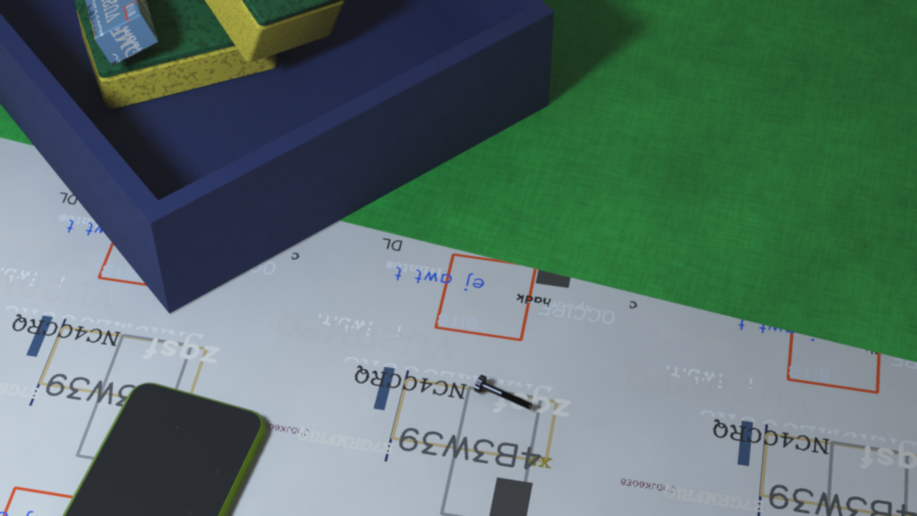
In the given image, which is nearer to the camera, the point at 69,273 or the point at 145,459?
the point at 145,459

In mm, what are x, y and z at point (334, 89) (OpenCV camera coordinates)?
(-73, -100, 1053)

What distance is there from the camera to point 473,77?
984 millimetres

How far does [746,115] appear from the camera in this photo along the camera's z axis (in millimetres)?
1044

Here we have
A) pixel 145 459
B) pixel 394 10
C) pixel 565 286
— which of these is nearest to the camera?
pixel 145 459

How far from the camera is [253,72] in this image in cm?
105.8

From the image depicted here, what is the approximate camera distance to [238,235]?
3.097 feet

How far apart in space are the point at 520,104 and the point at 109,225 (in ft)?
0.805

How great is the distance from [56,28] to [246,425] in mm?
325

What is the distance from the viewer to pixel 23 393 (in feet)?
3.014

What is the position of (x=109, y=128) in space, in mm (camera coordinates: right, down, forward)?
(-203, -75, 1032)

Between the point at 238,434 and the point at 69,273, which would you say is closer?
the point at 238,434

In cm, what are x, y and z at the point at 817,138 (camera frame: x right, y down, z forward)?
(20.9, -6.9, 103.2)

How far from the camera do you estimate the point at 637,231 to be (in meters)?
0.987

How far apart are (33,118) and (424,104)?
0.222 metres

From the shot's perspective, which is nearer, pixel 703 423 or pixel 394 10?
pixel 703 423

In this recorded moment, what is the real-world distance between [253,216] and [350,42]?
0.592 feet

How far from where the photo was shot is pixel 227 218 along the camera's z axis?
928 millimetres

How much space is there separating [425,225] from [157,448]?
20.2 cm

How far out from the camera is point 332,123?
93.6cm

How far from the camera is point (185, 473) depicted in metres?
0.878

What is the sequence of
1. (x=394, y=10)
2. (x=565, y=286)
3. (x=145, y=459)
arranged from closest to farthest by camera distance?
(x=145, y=459) < (x=565, y=286) < (x=394, y=10)

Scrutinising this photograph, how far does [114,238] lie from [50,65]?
15.1 cm
